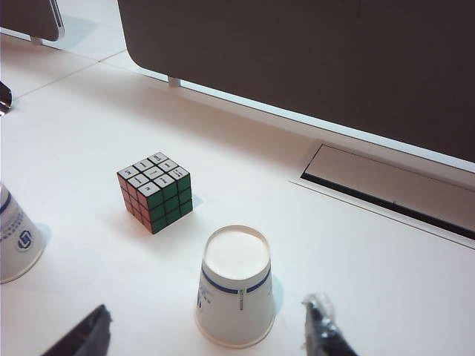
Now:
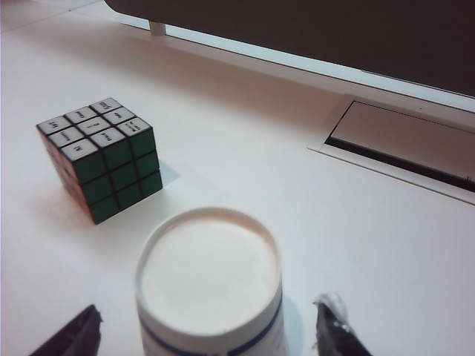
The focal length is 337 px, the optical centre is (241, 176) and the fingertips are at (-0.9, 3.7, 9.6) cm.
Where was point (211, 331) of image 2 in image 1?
[240, 277]
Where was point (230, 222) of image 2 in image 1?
[246, 233]
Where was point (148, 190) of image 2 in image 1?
[184, 211]
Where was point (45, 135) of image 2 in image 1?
[125, 179]
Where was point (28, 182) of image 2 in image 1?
[102, 206]
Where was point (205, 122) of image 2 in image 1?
[217, 161]
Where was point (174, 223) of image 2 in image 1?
[216, 234]
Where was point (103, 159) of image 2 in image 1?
[162, 194]
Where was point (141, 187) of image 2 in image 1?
[180, 210]
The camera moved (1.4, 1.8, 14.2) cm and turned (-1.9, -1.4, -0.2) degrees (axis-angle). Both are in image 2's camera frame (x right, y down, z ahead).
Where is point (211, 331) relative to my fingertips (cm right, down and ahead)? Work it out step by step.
In image 1: (240, 277)
Lens distortion: small
With the camera's turn undone = (240, 277) rotated by (1.9, 1.4, 0.2) degrees = (248, 265)
Shift in y = 265 - 331 = -66 px
Pixels from centre = 265 - 176 = 89 px
Depth = (focal length × move down - pixels from centre × move ahead) / shift = (337 × 1.8 - 89 × 14.2) / (-66) = (606.6 - 1263.8) / (-66) = -657.2 / (-66) = 10.0 cm
Right of the camera = (x - centre x) × depth / focal length = (211 - 241) × 10.0 / 337 = -0.9 cm
Down from the camera = (y - centre y) × depth / focal length = (331 - 176) × 10.0 / 337 = 4.6 cm
Offset = (right, down, depth) - fingertips = (-0.9, 4.6, 10.0) - (-0.9, 3.7, 9.6) = (0.0, 0.9, 0.4) cm
Between the fingers? yes
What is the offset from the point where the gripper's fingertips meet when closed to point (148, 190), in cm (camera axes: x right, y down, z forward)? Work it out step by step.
In image 1: (184, 211)
Lens distortion: small
With the camera's turn undone = (184, 211) rotated by (1.9, 1.4, 0.2) degrees = (192, 199)
Shift in x = 192 - 148 = 44 px
Pixels from centre = 192 - 241 = -49 px
Depth = (focal length × move right - pixels from centre × move ahead) / shift = (337 × 1.4 - (-49) × 14.2) / 44 = (471.8 - (-695.8)) / 44 = 1167.6 / 44 = 26.5 cm
Right of the camera = (x - centre x) × depth / focal length = (148 - 241) × 26.5 / 337 = -7.3 cm
Down from the camera = (y - centre y) × depth / focal length = (190 - 176) × 26.5 / 337 = 1.1 cm
Offset = (right, down, depth) - fingertips = (-7.3, 1.1, 26.5) - (-0.9, 3.7, 9.6) = (-6.4, -2.6, 16.9) cm
Between the fingers? no
